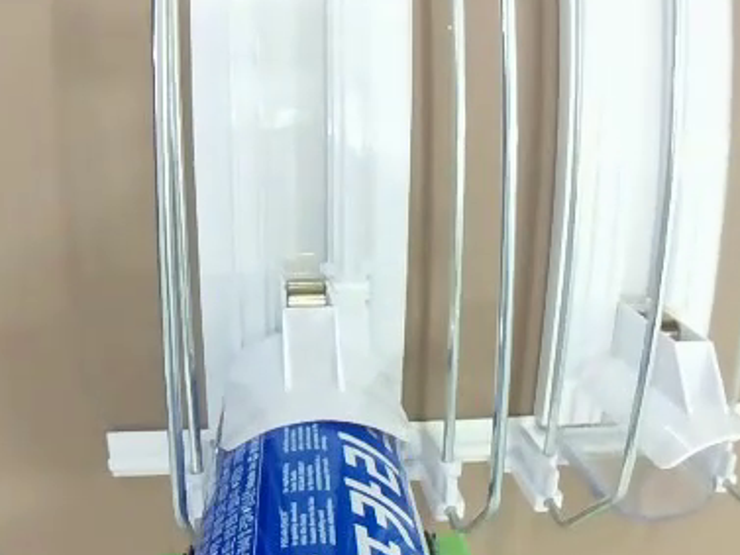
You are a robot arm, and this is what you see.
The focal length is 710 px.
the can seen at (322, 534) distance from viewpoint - 12 cm.
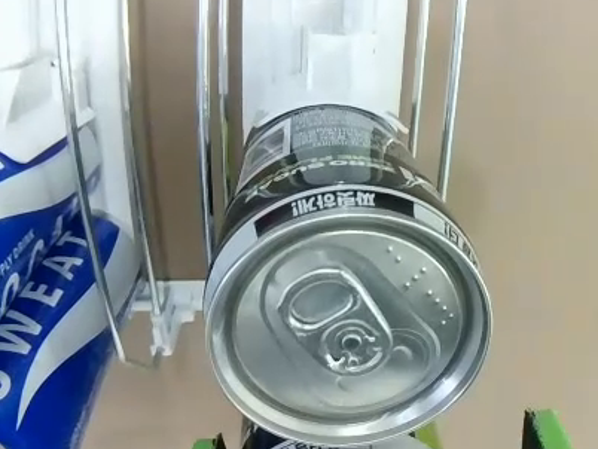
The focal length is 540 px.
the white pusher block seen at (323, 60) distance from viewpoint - 21 cm.
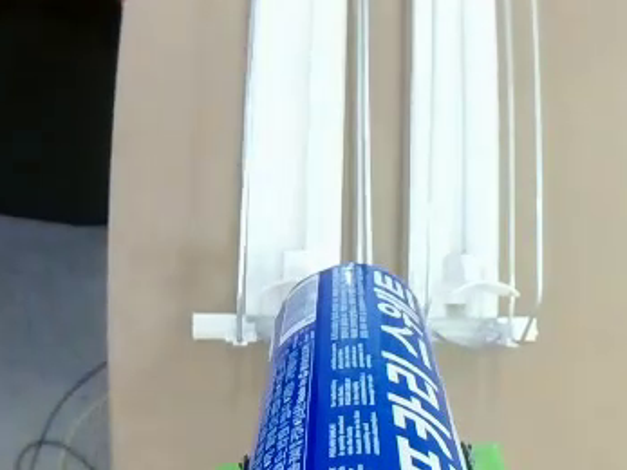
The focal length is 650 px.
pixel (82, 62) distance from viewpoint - 95 cm.
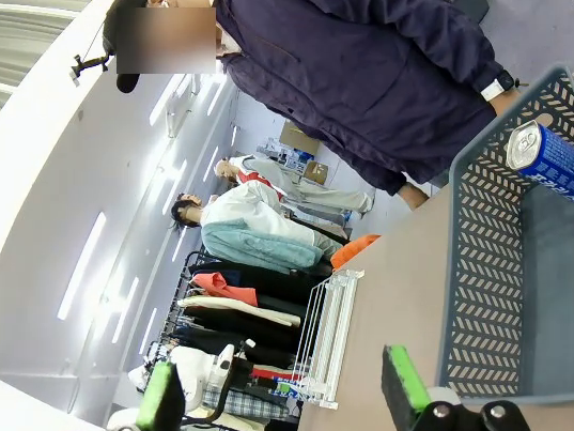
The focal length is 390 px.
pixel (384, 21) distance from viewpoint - 57 cm.
